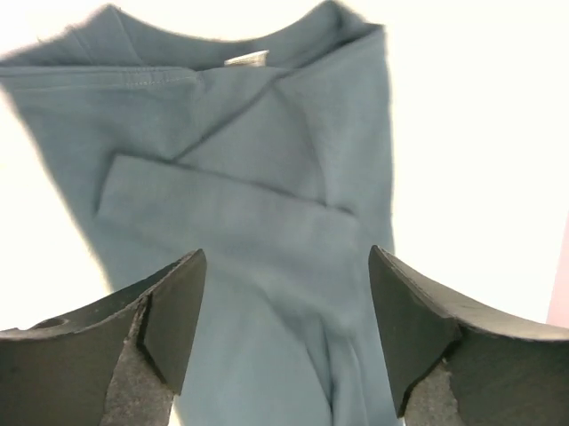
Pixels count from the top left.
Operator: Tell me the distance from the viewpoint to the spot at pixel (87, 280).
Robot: About 20.9 centimeters.
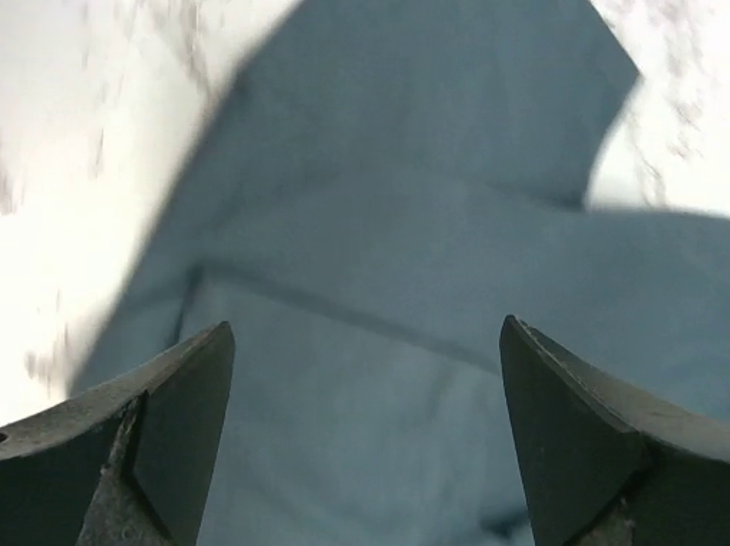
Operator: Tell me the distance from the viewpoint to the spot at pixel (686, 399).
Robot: About 43.9 centimeters.
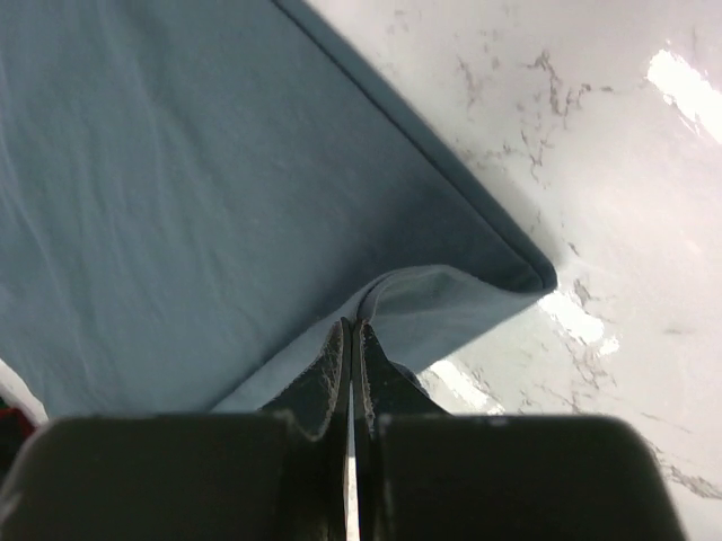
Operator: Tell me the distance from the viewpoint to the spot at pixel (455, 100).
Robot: About 18.2 centimeters.
